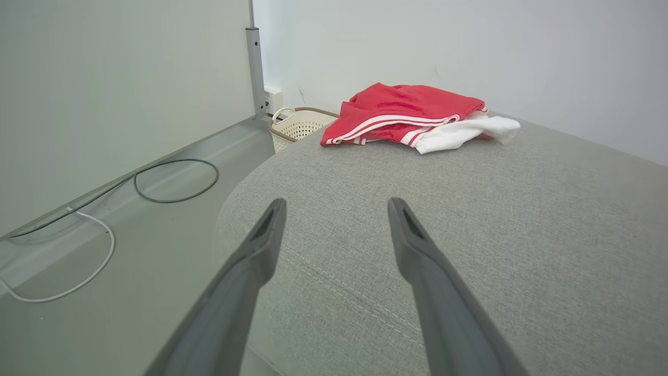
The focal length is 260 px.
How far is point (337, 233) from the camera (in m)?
0.23
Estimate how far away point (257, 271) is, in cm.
7.8
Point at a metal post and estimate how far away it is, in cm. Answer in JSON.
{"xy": [251, 30], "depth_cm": 78.4}
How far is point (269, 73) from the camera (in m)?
0.94
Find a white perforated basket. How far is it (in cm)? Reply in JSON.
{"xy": [307, 119], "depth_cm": 90.9}
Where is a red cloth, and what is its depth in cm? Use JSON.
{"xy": [390, 113], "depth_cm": 31.0}
